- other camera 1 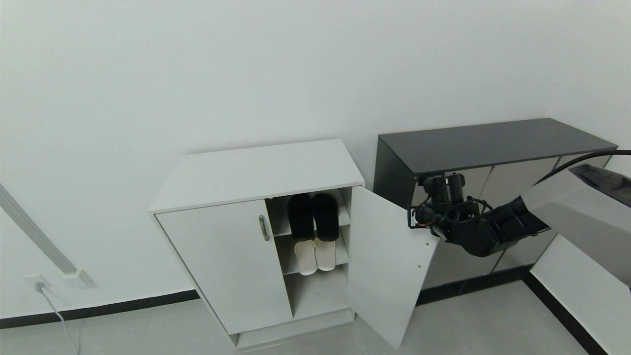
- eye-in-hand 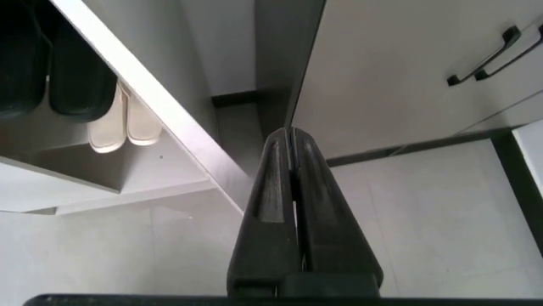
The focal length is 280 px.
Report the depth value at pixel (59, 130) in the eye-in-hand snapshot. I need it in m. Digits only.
0.584
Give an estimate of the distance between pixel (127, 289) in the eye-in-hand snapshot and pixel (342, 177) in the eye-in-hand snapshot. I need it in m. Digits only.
0.785
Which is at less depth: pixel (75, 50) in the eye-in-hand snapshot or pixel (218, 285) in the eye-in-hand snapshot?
pixel (75, 50) in the eye-in-hand snapshot
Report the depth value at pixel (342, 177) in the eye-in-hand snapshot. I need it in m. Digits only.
0.970
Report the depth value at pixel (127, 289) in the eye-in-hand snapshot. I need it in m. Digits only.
0.862
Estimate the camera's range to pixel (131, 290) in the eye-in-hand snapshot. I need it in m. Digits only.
0.860
